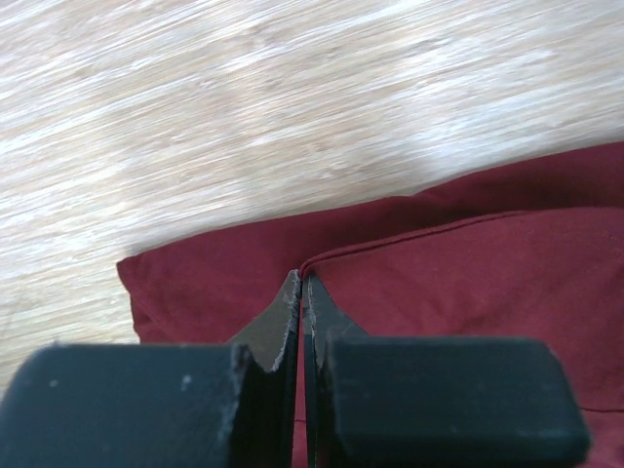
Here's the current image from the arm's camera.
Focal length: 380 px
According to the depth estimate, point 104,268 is 10.0 inches from the camera.
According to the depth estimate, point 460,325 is 8.9 inches from the camera.
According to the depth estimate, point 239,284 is 9.4 inches from the camera.
